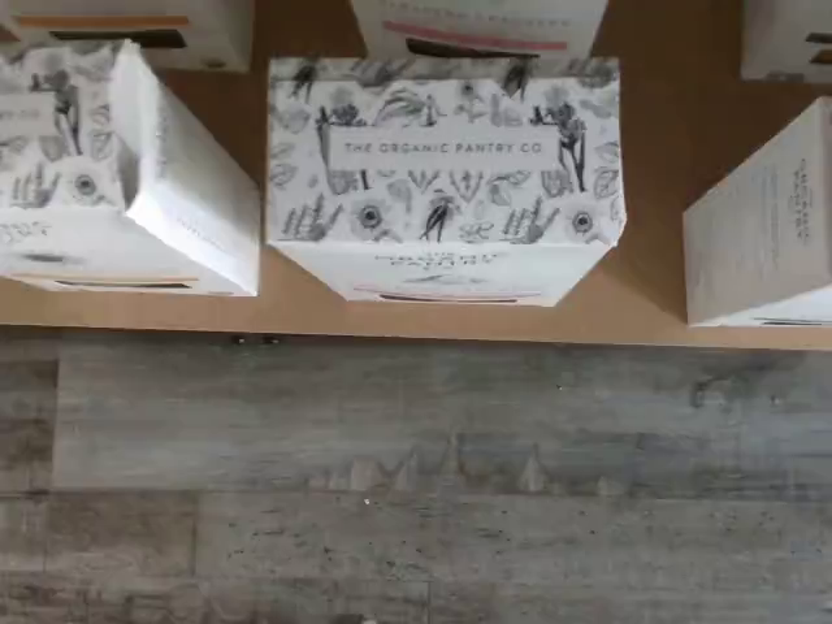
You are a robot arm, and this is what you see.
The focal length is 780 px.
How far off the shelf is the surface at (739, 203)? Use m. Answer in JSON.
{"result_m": 0.099}
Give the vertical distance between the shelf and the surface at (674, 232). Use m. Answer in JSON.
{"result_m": 0.000}
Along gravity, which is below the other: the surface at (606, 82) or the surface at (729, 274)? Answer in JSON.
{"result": "surface at (729, 274)"}
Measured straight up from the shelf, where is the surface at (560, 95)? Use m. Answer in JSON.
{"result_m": 0.190}
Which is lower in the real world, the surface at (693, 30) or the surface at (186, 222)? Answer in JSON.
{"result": "surface at (693, 30)"}
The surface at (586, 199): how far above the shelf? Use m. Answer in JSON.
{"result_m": 0.186}
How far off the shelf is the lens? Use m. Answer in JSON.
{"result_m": 0.442}
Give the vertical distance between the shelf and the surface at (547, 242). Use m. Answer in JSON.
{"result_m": 0.182}
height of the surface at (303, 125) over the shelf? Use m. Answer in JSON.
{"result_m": 0.185}
